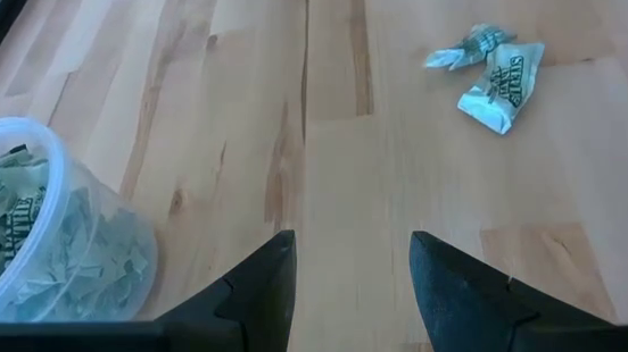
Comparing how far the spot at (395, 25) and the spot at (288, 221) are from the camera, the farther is the spot at (395, 25).
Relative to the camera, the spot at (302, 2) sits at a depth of twenty-nine centimetres.
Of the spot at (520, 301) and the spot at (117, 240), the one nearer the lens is the spot at (520, 301).
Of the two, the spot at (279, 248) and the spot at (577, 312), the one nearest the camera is the spot at (577, 312).
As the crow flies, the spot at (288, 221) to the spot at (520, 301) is fifteen centimetres.
